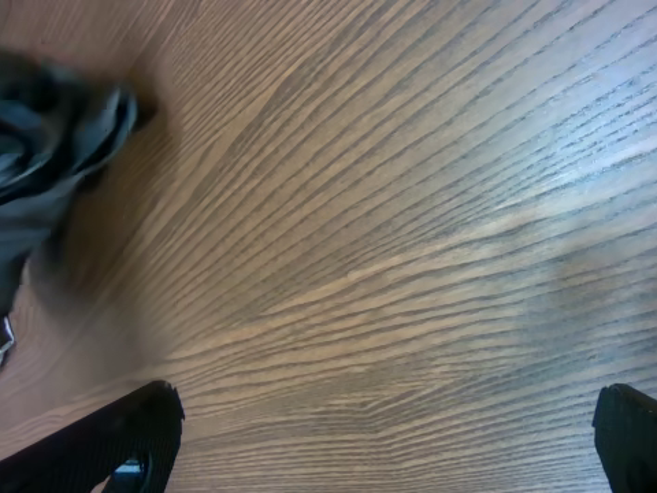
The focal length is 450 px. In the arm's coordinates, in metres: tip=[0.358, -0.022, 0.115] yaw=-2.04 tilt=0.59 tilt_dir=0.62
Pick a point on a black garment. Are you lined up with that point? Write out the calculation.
Black garment: at (43, 125)
Going straight down, the gripper lands at: (529, 283)
Gap right in the picture: about -0.324 m
Gap up in the picture: about 0.079 m
Picture right, in the arm's axes = (cos(yaw), sin(yaw)) = (cos(-2.04), sin(-2.04)) = (-0.452, -0.892)
Picture up, in the arm's axes = (-sin(yaw), cos(yaw)) = (0.892, -0.452)
Move = gap right * picture right + gap up * picture up = -0.324 * (-0.452, -0.892) + 0.079 * (0.892, -0.452) = (0.217, 0.253) m
Target = tip + move = (0.358, -0.022) + (0.217, 0.253) = (0.575, 0.231) m
Length of the move = sqrt(0.217^2 + 0.253^2) = 0.333 m
Lined up (within 0.02 m)? 0.333 >= 0.02, so no
